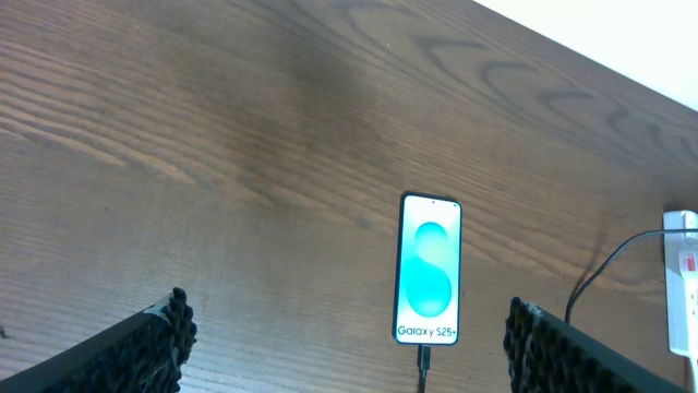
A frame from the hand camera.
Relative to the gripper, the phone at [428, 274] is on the right.
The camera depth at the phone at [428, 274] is 38.4 cm.
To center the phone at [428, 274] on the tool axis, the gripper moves 8.3 cm to the right and 17.3 cm down.
